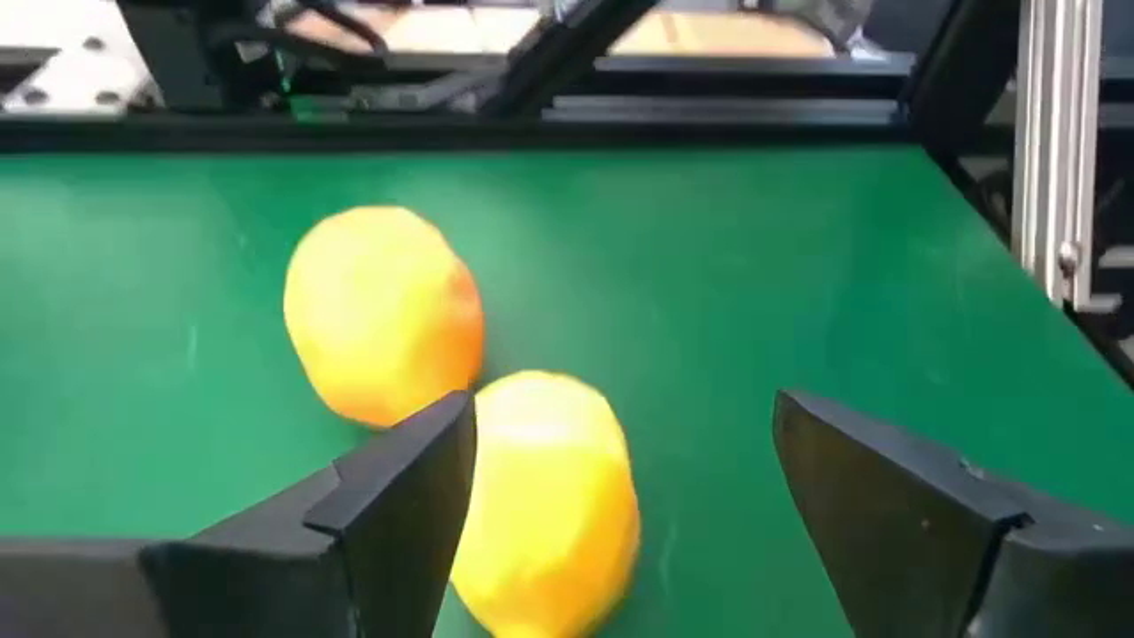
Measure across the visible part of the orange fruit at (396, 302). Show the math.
True span: about 5.3 cm
Endpoints: (295, 353), (467, 267)
Apparent span = sqrt((467 - 295)^2 + (353 - 267)^2) = 192 px
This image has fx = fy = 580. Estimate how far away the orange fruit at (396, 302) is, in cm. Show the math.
Depth = focal length * true span / apparent span = 580 * 5.3 / 192 = 16.0 cm
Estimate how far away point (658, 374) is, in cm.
19.8
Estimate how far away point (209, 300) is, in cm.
21.2
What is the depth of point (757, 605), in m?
0.151
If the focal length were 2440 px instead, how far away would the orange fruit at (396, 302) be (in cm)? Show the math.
Depth = focal length * true span / apparent span = 2440 * 5.3 / 192 = 67.4 cm
